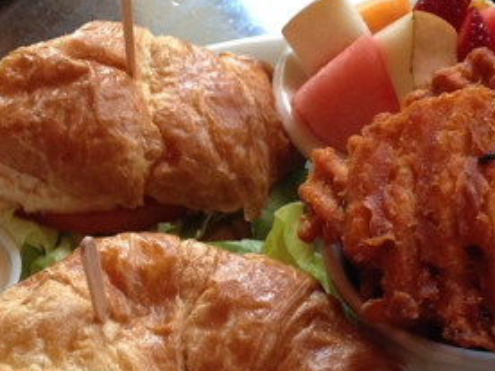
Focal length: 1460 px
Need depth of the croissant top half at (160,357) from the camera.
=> 36.2 centimetres
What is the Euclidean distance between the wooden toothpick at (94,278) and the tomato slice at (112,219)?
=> 8.6 centimetres
